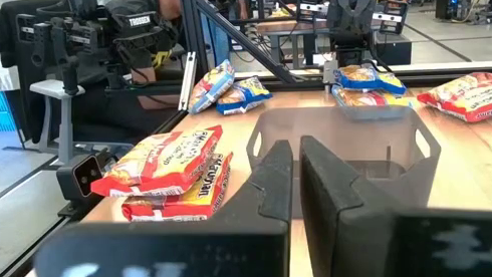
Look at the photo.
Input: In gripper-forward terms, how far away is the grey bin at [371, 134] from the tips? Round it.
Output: 31 centimetres
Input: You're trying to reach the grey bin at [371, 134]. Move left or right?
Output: right
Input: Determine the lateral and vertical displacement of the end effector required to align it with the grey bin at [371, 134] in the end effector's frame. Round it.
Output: right by 14 centimetres and down by 14 centimetres
